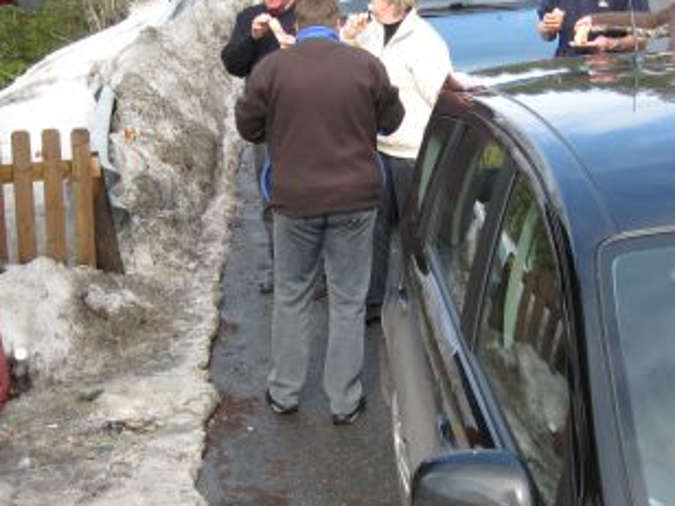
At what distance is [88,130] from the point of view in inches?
299

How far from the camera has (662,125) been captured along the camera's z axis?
3.14 meters

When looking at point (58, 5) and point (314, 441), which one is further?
point (58, 5)

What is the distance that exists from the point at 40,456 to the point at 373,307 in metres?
2.22

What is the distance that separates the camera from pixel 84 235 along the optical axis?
7039 mm

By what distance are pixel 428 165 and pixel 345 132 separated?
0.81 m

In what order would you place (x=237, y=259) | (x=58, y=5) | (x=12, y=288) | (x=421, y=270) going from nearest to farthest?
1. (x=421, y=270)
2. (x=12, y=288)
3. (x=237, y=259)
4. (x=58, y=5)

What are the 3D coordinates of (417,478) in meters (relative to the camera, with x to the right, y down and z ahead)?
(0.18, 0.50, 2.66)

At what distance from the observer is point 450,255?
3980mm

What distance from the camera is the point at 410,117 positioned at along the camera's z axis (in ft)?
20.2

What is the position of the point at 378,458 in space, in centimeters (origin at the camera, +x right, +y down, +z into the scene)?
(18, 90, 519)

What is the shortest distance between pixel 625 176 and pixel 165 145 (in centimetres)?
670

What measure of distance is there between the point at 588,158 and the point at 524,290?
1.20ft

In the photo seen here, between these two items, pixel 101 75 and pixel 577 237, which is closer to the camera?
pixel 577 237

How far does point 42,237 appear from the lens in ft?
23.6

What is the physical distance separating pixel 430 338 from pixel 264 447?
1733mm

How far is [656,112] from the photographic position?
3.27 m

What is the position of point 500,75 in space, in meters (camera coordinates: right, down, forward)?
(0.60, -0.65, 4.38)

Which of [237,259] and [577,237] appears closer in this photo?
[577,237]

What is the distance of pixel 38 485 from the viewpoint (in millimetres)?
4962

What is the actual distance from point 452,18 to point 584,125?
5.96 metres

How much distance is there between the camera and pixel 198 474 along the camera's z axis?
5.10 metres

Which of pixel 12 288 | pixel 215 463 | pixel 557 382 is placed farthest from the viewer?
pixel 12 288
